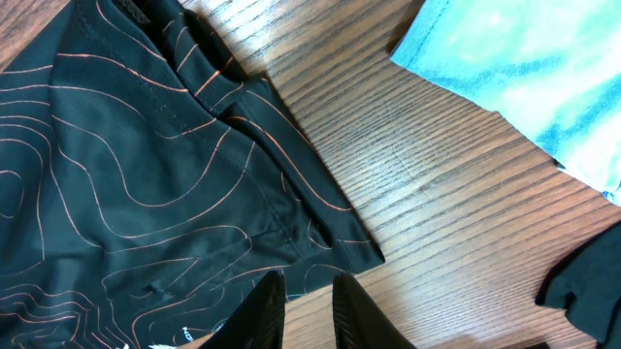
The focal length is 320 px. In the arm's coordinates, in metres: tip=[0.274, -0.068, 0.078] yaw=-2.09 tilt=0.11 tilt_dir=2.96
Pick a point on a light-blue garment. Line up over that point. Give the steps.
Light-blue garment: pixel (522, 54)
Going straight down, the gripper lands at: (302, 157)
Error right in the image ≈ 0.098 m
Error up in the image ≈ 0.054 m
Image right, in the arm's axes = (cos(yaw), sin(yaw)) = (cos(-2.09), sin(-2.09)) = (-0.496, -0.868)
Image up, in the arm's axes = (-sin(yaw), cos(yaw)) = (0.868, -0.496)
Move = error right · image right + error up · image up = 0.098 · (-0.496, -0.868) + 0.054 · (0.868, -0.496) = (-0.002, -0.112) m
Goal = tip + move = (0.274, -0.068) + (-0.002, -0.112) = (0.272, -0.180) m
Length of the move = √((-0.002)² + (-0.112)²) = 0.112 m
Already lined up (within 0.02 m)? 0.112 ≥ 0.02, so no
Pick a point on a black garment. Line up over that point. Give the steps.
Black garment: pixel (181, 199)
Going straight down, the gripper lands at: (302, 157)
Error right in the image ≈ -0.070 m
Error up in the image ≈ -0.025 m
Image right, in the arm's axes = (cos(yaw), sin(yaw)) = (cos(-2.09), sin(-2.09)) = (-0.496, -0.868)
Image up, in the arm's axes = (-sin(yaw), cos(yaw)) = (0.868, -0.496)
Move = error right · image right + error up · image up = -0.070 · (-0.496, -0.868) + (-0.025) · (0.868, -0.496) = (0.013, 0.073) m
Goal = tip + move = (0.274, -0.068) + (0.013, 0.073) = (0.287, 0.005) m
Length of the move = √(0.013² + 0.073²) = 0.074 m
Already lined up (within 0.02 m)? 0.074 ≥ 0.02, so no
